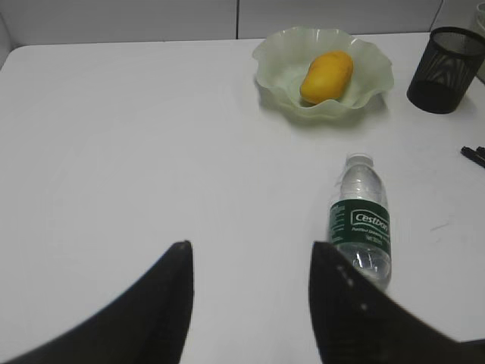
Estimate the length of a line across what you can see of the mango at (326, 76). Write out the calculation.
True size: about 6.1 cm
Endpoints: (309, 68), (346, 86)
Size in pixels = sqrt((346 - 309)^2 + (86 - 68)^2) = 41 px
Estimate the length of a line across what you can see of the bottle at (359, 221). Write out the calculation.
True size: about 5.6 cm
Endpoints: (329, 223), (388, 221)
Size in pixels = sqrt((388 - 329)^2 + (223 - 221)^2) = 59 px
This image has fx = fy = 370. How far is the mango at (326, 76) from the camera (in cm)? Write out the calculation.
Distance = focal length * true size / size in pixels = 370 * 6.1 / 41 = 55.0 cm
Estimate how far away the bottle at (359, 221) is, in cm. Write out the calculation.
Distance = focal length * true size / size in pixels = 370 * 5.6 / 59 = 35.1 cm
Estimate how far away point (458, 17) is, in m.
0.75
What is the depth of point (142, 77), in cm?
61.0
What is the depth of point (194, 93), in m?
0.58
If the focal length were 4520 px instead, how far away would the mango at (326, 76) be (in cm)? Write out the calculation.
Distance = focal length * true size / size in pixels = 4520 * 6.1 / 41 = 672.5 cm
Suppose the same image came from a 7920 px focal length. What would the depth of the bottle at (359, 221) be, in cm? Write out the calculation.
Distance = focal length * true size / size in pixels = 7920 * 5.6 / 59 = 751.7 cm
